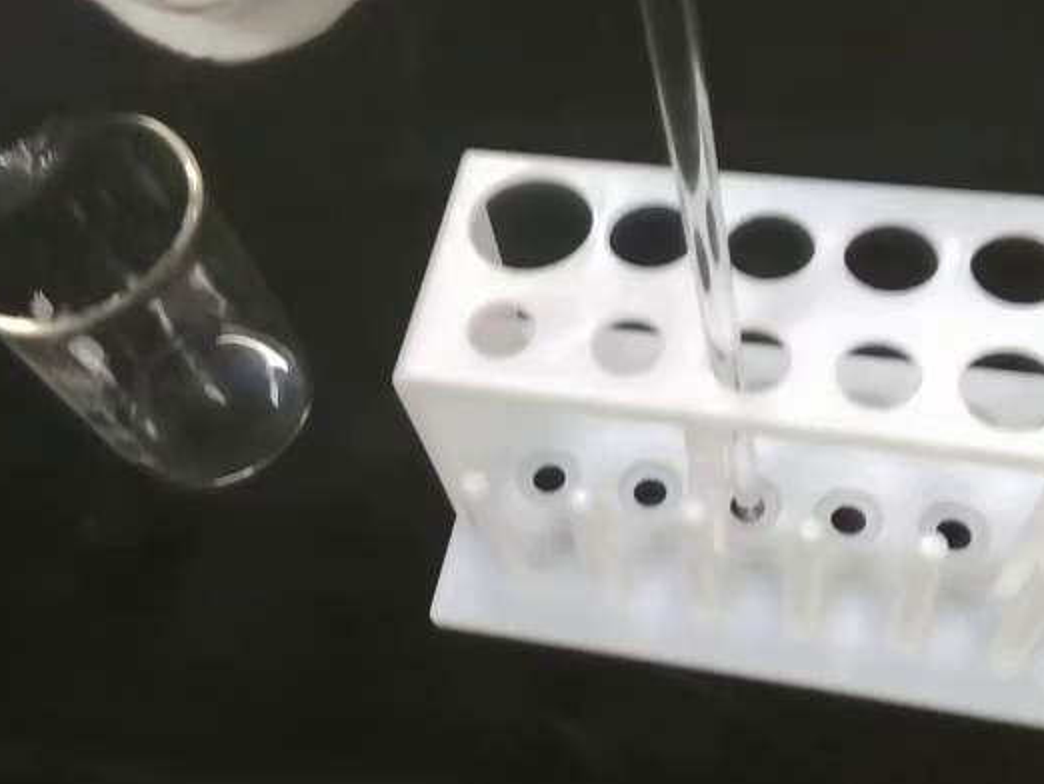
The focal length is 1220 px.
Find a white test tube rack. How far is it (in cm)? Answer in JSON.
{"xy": [989, 379], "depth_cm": 36.6}
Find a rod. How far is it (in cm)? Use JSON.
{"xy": [687, 105], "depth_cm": 20.3}
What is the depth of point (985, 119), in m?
0.415
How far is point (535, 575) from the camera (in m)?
0.346
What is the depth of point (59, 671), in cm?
35.1
